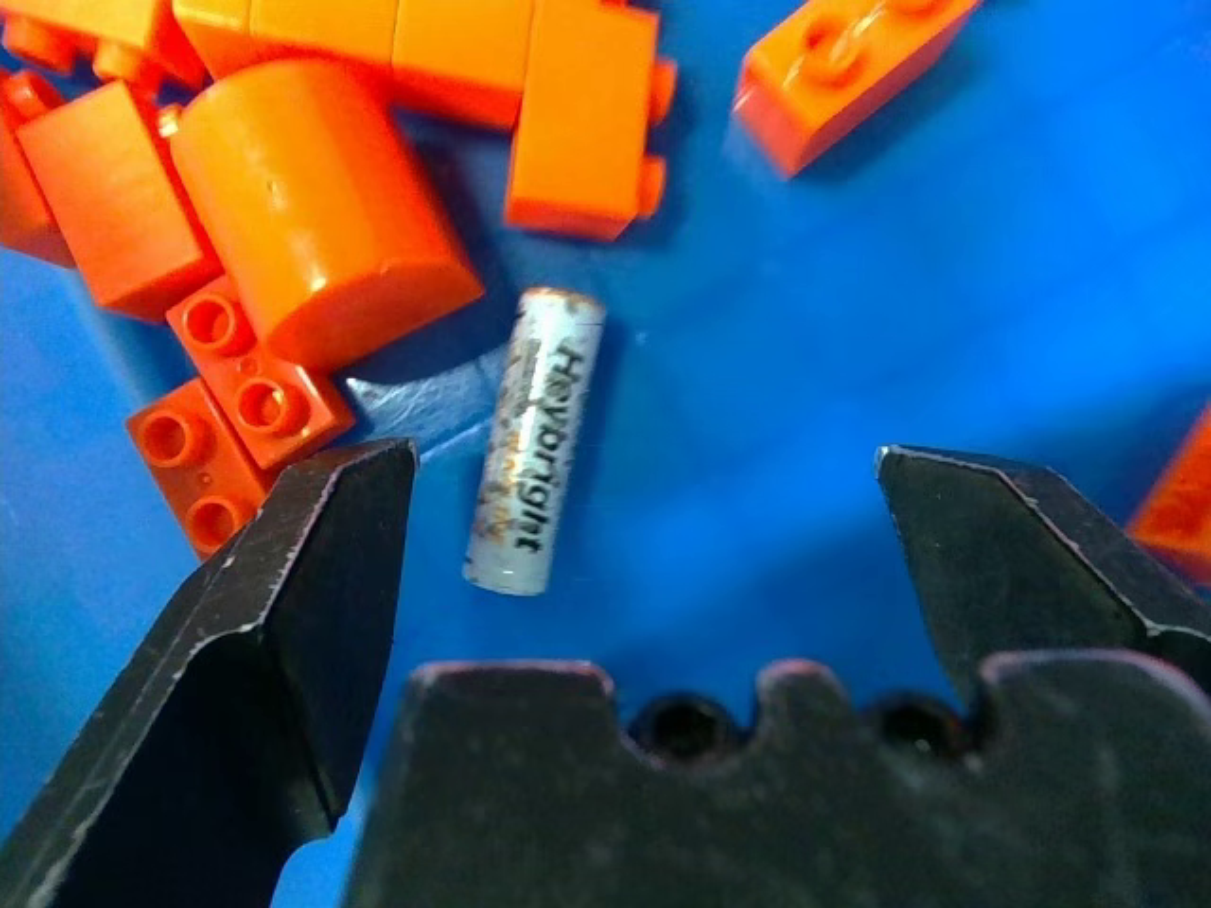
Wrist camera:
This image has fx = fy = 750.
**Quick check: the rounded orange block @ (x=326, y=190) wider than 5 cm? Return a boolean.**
False

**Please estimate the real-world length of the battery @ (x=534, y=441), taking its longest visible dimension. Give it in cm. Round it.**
4

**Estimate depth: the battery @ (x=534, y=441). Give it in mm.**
108

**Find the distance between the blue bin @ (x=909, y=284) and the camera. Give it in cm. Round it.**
12

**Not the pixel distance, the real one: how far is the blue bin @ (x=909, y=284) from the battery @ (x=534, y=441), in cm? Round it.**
7

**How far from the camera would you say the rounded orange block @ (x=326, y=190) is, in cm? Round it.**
9

